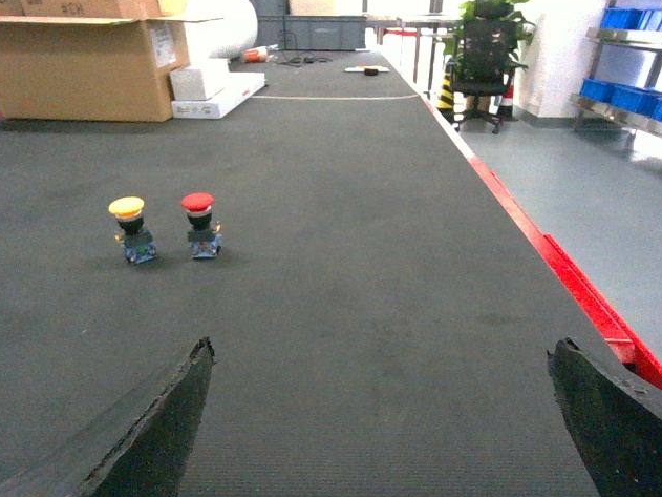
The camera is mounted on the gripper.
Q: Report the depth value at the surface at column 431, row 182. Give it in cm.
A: 79.3 centimetres
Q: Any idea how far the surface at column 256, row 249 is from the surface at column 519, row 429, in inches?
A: 14.7 inches
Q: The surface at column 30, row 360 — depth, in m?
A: 0.395 metres
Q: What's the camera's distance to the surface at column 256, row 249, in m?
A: 0.568 metres
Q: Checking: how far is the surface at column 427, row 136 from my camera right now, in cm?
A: 105.7 centimetres
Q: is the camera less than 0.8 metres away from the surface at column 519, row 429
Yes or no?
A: yes
